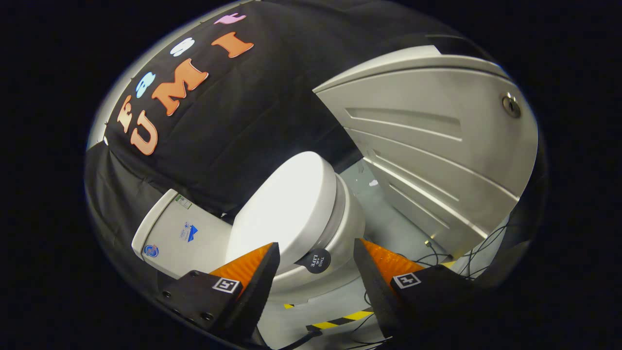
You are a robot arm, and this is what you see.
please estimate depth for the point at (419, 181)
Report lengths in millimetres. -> 261
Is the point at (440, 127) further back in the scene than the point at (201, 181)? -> nope
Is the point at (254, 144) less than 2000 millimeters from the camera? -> yep
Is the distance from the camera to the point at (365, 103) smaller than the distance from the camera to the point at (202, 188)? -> yep
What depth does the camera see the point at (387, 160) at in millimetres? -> 349
